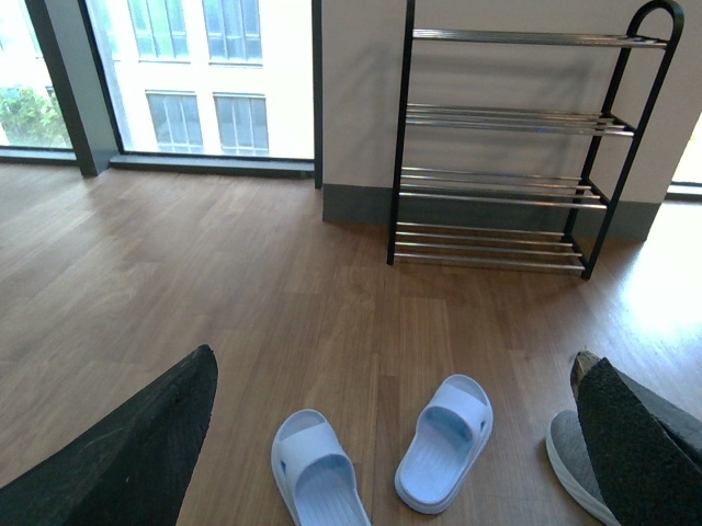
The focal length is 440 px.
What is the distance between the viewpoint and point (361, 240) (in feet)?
3.903

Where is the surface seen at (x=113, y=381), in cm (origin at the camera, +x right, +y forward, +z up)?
(-41.4, 75.9, -19.8)

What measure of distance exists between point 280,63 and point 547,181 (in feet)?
3.463

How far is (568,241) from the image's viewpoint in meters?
1.222

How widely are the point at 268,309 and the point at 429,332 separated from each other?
0.340 meters

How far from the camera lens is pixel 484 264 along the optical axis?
42.71 inches

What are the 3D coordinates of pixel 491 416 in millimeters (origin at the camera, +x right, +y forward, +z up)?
(221, 679, -231)

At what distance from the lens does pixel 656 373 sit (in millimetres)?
781

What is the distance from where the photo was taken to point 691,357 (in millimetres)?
813

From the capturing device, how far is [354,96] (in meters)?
1.118

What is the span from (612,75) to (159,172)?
1.500 m

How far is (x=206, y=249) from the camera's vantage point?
1.165m

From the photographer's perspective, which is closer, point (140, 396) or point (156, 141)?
point (140, 396)

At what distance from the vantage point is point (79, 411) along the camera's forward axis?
70.3 centimetres

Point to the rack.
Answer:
(505, 141)

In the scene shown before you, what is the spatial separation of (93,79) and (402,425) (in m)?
1.681

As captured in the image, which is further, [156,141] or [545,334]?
[156,141]

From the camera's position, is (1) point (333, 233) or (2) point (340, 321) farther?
(1) point (333, 233)
